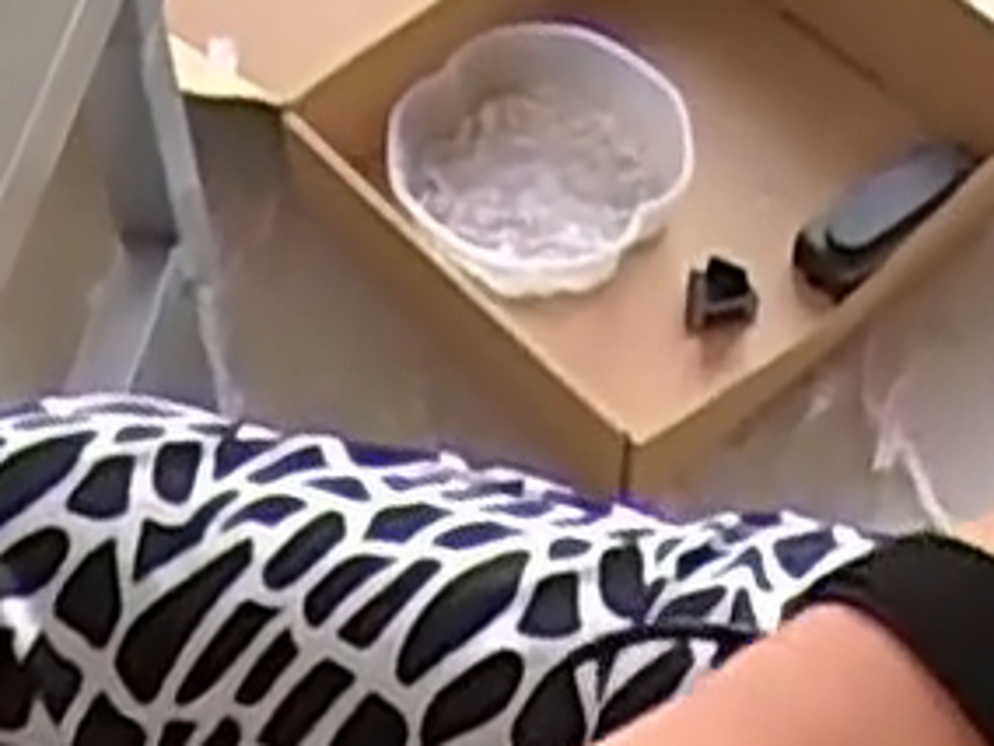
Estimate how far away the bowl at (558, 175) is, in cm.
115.7
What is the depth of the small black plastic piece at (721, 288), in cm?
111.8
